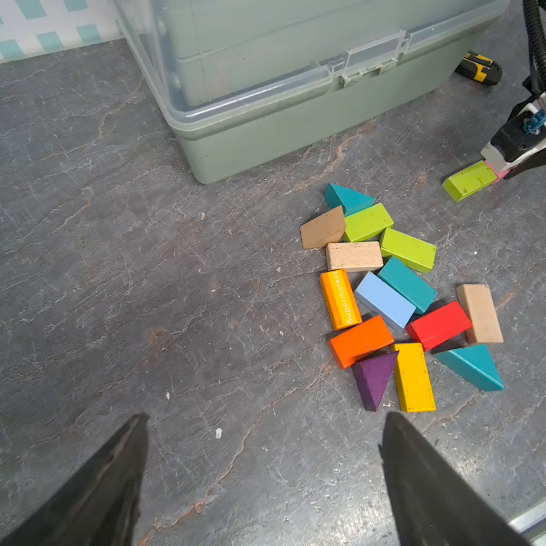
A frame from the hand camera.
Q1. Could you tell me how far to the left or right the lime green block at (417, 253) is from the fingers in cm?
A1. right 17.4

Q2. Should you shift left or right to be lined up with the yellow bar at (335, 279)?
A2. right

Q3. Please report the left/right offset of the purple triangle from the gripper. I need it in cm.
A3. right 10.3

Q4. Please tell me the depth of the lime green block at (417, 253) as seen from the camera. I need it in cm. Number only.
A4. 34.7

Q5. Is the purple triangle still farther away than 22 centimetres along the line the tool tip is pointing?
A5. no

